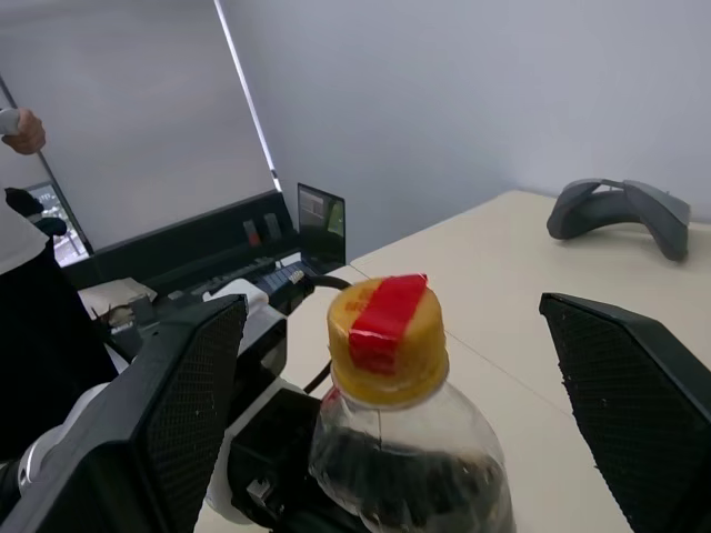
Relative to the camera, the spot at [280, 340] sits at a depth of 7.5in.
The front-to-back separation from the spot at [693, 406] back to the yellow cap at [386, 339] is 1.2in.
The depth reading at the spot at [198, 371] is 2.9in.
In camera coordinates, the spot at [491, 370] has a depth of 17.2in.
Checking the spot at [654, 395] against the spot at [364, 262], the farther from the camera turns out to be the spot at [364, 262].
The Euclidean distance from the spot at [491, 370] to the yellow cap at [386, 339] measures 15.0in.
